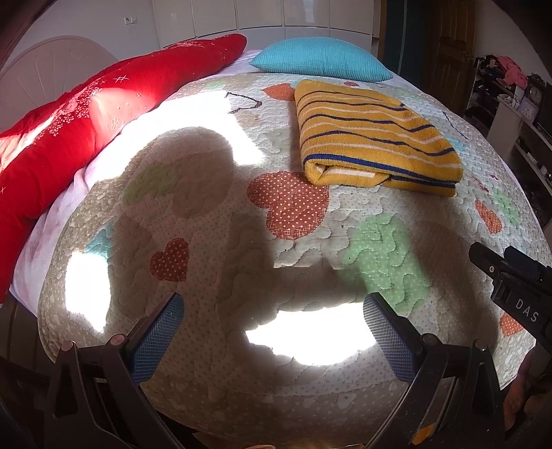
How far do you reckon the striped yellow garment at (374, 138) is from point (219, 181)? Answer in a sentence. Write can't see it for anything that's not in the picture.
My estimate is 182 mm.

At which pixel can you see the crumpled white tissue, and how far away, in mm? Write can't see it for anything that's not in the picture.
can't see it

